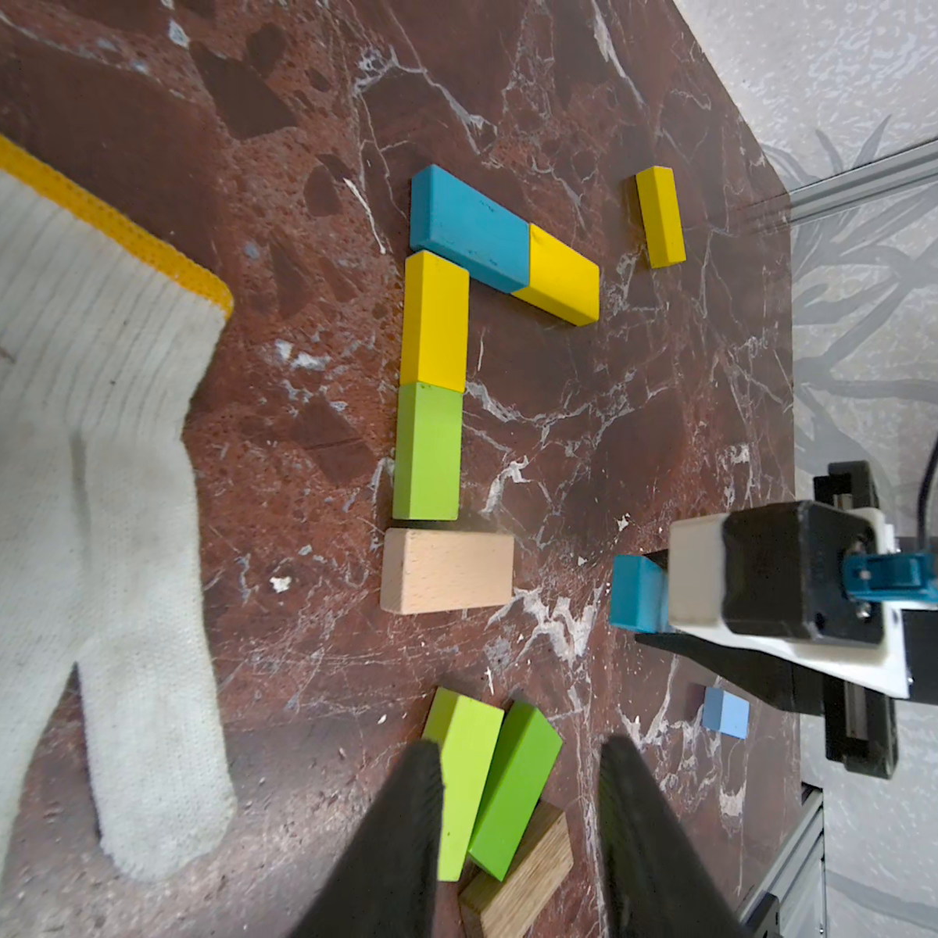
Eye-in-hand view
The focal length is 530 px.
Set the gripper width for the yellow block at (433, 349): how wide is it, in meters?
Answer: 0.026 meters
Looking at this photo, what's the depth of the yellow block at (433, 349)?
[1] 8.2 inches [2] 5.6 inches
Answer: 1
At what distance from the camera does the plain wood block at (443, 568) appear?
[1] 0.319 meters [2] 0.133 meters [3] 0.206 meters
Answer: 3
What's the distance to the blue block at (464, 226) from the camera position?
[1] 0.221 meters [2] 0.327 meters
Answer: 1
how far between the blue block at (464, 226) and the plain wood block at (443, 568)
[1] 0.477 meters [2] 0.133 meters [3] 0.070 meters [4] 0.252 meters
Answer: 2
